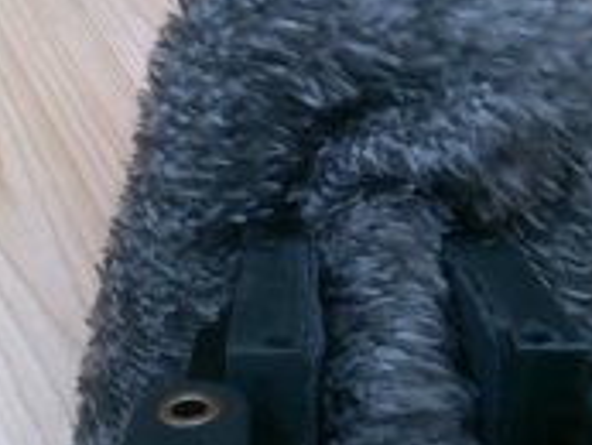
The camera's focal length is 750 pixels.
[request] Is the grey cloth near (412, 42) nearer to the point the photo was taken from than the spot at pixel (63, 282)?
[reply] Yes.
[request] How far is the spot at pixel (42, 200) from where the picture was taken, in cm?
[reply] 16.8 cm.
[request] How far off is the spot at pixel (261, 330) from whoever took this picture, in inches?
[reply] 3.0 in.
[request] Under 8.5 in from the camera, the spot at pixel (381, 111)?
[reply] Yes.
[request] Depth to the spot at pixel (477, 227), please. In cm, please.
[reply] 9.4 cm.
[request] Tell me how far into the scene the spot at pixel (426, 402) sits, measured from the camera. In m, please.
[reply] 0.081 m.
